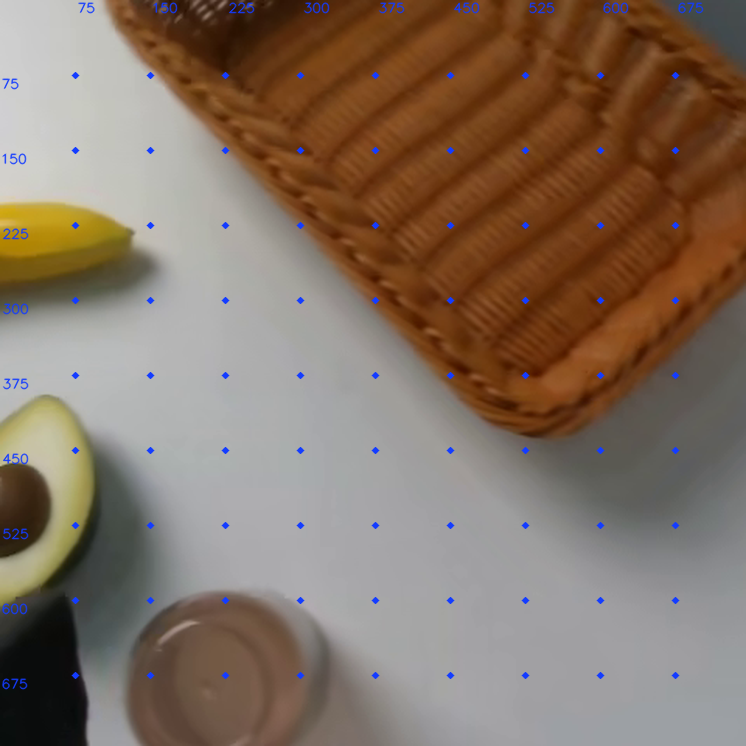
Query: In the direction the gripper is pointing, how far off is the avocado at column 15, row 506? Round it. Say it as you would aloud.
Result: Twenty-five centimetres
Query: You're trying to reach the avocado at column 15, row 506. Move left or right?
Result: Left
